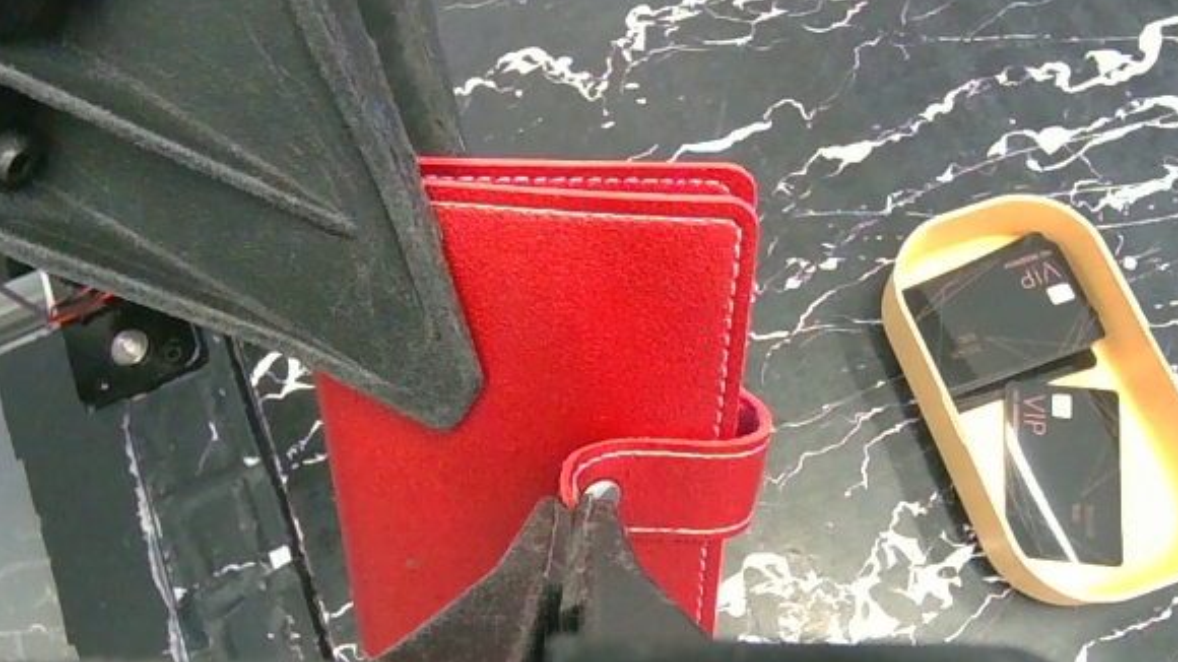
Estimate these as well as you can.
(1) How long is the tan oval dish at (1176, 480) physically?
(a) 15 inches (b) 32 inches (c) 8 inches (d) 65 inches
Solution: c
(2) Tell me the width of the tan oval dish at (1176, 480) in the real world.
(a) 4 inches (b) 2 inches (c) 1 inch (d) 8 inches
Solution: a
(3) Distance of the red card holder at (596, 250) from the lens?
(a) 5 inches (b) 11 inches (c) 2 inches (d) 1 inch
Solution: a
(4) how far away is the tan oval dish at (1176, 480) from the camera in this shot
(a) 4 inches (b) 2 inches (c) 8 inches (d) 16 inches
Solution: d
